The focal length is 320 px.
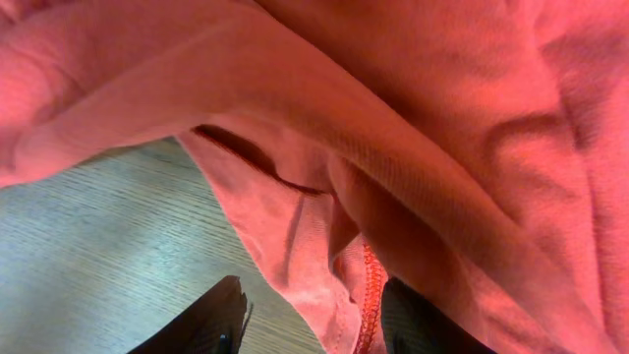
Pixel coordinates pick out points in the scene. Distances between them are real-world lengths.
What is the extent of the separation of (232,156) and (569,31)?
0.374 feet

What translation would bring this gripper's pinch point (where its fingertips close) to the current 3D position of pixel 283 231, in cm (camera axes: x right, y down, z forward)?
(-1.1, -1.3, 2.8)

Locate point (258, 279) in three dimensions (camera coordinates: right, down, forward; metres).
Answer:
(-0.024, 0.048, 0.148)

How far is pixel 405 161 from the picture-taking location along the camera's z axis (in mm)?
70

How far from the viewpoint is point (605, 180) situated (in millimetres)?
99

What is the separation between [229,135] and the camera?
0.119 meters

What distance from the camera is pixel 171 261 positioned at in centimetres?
16.0

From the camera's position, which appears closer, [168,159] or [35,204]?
[168,159]

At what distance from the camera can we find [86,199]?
0.549 ft

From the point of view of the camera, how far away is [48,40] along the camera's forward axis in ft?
0.384

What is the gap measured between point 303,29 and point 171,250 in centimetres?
12.1

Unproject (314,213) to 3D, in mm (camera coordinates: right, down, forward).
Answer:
(1, 13, 112)

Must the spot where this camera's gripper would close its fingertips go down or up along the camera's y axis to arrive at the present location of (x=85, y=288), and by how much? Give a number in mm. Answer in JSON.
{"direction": "down", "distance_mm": 31}

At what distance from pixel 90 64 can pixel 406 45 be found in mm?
111

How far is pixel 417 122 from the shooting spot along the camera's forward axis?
0.110m

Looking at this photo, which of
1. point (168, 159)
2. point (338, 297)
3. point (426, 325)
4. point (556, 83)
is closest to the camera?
point (426, 325)

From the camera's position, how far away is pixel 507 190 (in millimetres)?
107

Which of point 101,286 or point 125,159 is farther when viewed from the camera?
point 101,286

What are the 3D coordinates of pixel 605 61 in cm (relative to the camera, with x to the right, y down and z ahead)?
(8.6, -3.4, 9.3)

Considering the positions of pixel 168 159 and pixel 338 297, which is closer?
pixel 338 297

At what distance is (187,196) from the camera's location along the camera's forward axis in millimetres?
148

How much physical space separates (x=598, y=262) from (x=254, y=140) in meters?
0.123

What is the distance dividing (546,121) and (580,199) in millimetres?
28

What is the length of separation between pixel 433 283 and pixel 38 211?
0.212m

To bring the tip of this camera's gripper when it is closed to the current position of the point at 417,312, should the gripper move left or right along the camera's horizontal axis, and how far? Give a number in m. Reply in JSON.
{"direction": "right", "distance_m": 0.023}

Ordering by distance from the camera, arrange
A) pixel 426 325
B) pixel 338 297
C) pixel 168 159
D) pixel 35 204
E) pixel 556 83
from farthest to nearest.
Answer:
pixel 35 204
pixel 168 159
pixel 338 297
pixel 556 83
pixel 426 325

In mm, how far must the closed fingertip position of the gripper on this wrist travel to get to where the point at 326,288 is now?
29
